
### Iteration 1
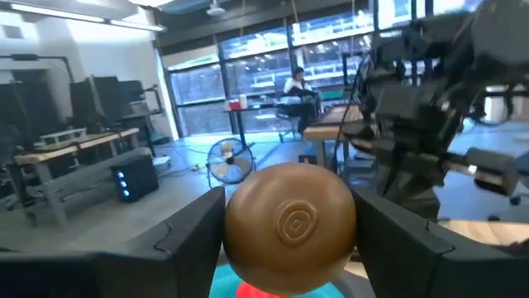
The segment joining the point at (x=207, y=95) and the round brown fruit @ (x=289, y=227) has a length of 5.4 meters.
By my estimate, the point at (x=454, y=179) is 2.5 meters from the camera.
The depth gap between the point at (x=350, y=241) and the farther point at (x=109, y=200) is 3.4 meters.
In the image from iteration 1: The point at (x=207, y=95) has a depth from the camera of 5.3 meters.

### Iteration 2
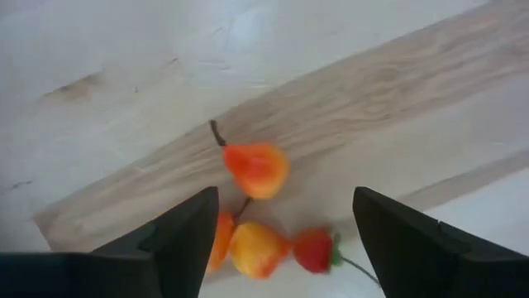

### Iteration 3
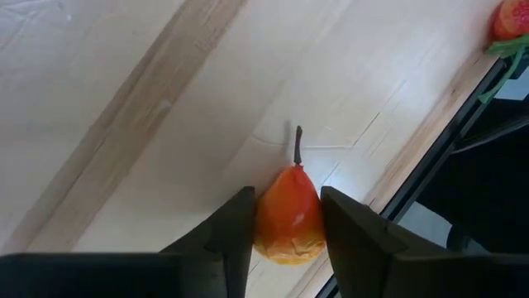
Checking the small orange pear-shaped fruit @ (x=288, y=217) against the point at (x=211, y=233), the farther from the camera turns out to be the small orange pear-shaped fruit @ (x=288, y=217).
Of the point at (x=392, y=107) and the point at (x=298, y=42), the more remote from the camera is the point at (x=392, y=107).

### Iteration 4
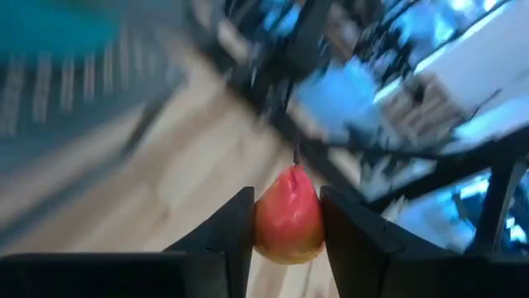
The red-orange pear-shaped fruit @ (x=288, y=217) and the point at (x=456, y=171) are 0.5 meters apart.
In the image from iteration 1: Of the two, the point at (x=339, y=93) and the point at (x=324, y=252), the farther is the point at (x=339, y=93).
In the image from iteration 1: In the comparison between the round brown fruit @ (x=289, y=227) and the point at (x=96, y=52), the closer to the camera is the round brown fruit @ (x=289, y=227).
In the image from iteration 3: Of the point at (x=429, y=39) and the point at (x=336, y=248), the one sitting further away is the point at (x=429, y=39).
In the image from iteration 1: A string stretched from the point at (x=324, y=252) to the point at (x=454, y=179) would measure 3.0 meters.
